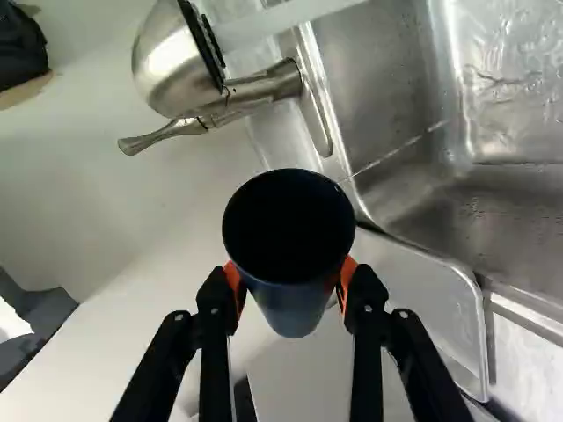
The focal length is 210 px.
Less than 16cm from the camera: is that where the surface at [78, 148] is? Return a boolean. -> False
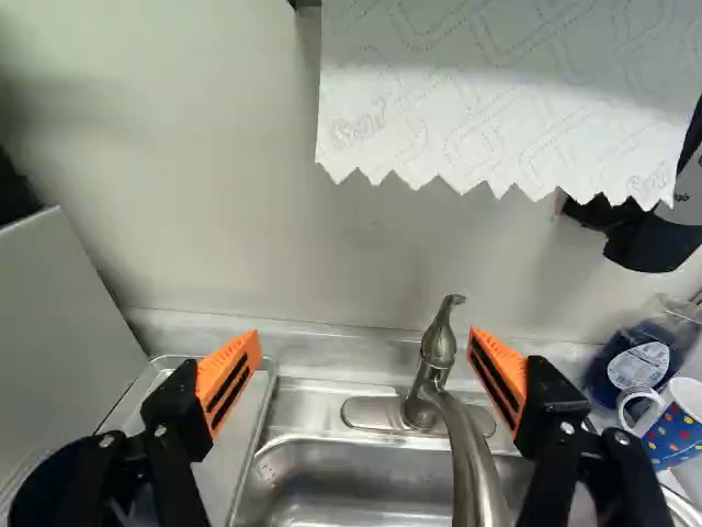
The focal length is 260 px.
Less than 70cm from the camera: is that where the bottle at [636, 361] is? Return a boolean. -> True
